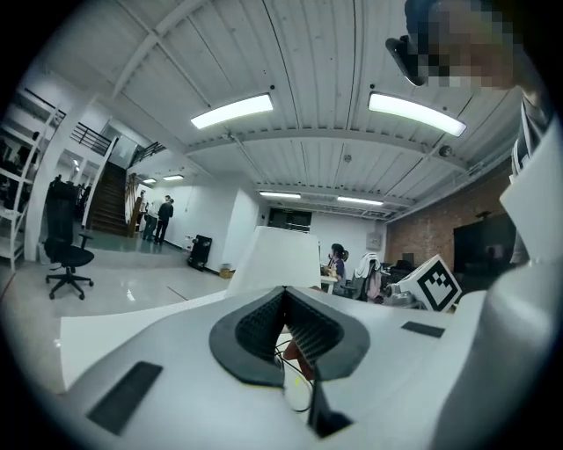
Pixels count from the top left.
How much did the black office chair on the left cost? Can't tell from the photo
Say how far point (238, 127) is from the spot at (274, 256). 2.53m
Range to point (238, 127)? 1.94m
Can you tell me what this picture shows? A fisheye view past a gripper's dark ribbed jaws shows a large white-ceilinged workspace with long ceiling lights, a black office chair, a staircase, several people, and a black-and-white square marker on the right.
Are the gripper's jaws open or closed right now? Mostly closed, tips together
